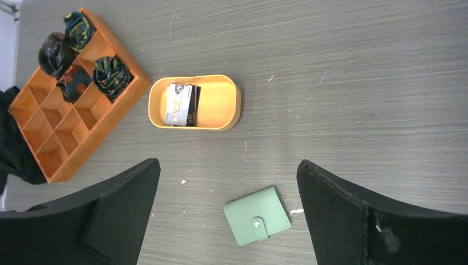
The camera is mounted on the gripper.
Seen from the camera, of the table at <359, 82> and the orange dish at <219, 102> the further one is the orange dish.
